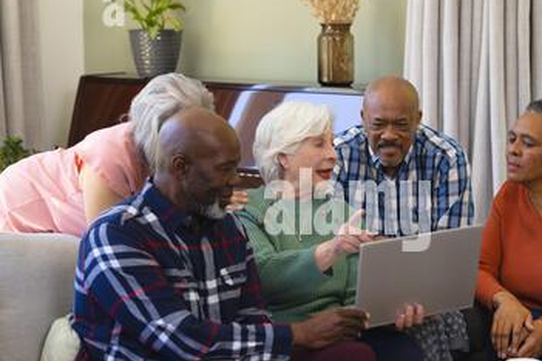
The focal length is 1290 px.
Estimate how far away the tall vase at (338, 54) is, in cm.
453.9
